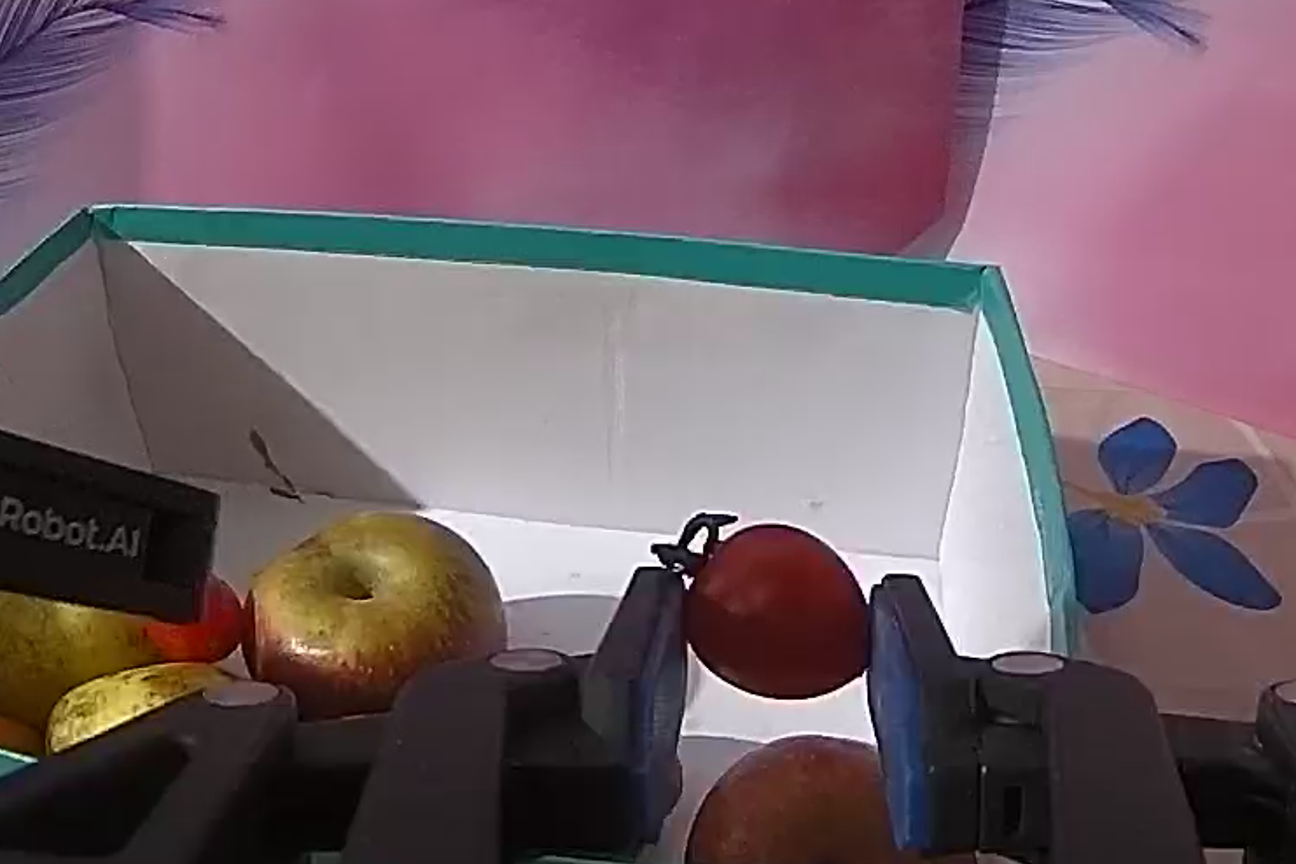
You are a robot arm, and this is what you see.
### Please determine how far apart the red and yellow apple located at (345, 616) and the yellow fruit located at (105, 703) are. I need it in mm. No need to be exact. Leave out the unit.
64

